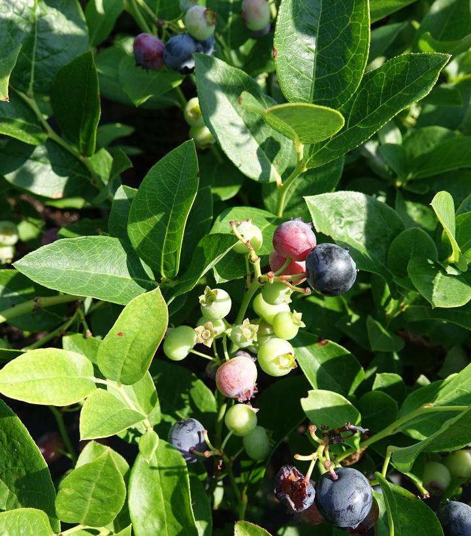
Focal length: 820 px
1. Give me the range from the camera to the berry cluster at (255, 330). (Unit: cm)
23.0
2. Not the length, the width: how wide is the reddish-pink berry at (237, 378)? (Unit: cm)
1.3
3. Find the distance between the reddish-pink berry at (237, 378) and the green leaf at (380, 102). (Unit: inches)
3.4
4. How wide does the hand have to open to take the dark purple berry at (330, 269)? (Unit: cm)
1.4
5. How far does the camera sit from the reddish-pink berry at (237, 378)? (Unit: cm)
22.9
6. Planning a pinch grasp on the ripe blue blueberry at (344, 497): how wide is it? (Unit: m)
0.015
